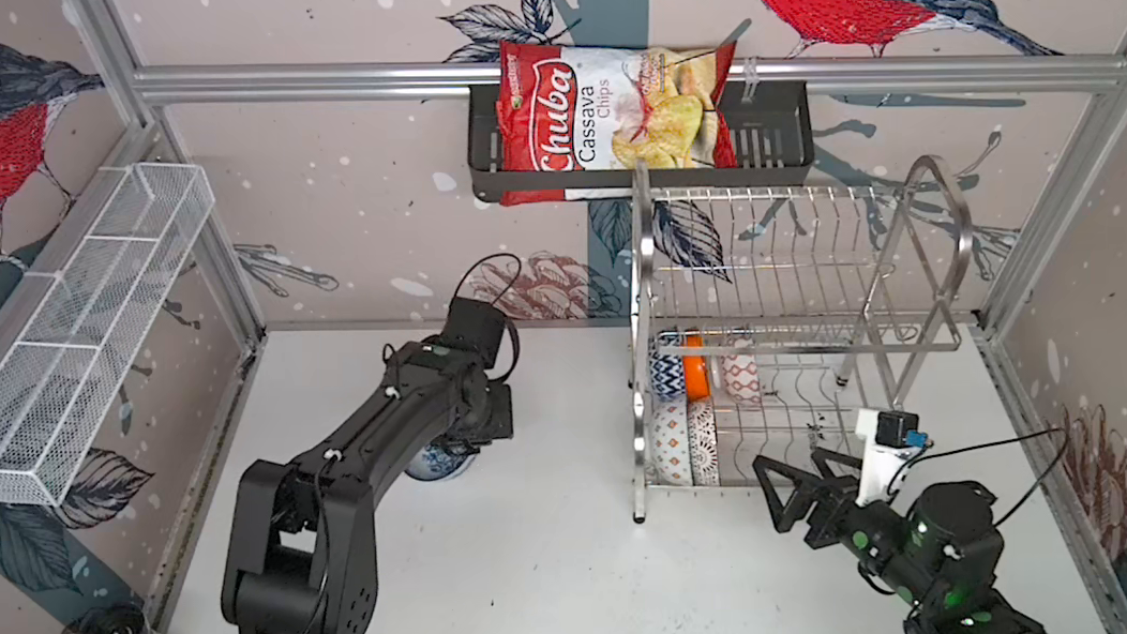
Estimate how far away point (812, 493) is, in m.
0.722
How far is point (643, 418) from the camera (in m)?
0.941
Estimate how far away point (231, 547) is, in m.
0.548
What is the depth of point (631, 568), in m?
0.969
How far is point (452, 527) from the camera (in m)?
1.009
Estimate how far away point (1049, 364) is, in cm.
115.4
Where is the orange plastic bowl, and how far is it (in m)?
(697, 382), 1.013 m
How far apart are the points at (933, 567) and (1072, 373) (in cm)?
64.6
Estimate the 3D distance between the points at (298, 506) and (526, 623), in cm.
41.5
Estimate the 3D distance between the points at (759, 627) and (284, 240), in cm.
86.9
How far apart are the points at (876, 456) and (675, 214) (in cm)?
56.0
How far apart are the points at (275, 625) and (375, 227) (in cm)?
76.2
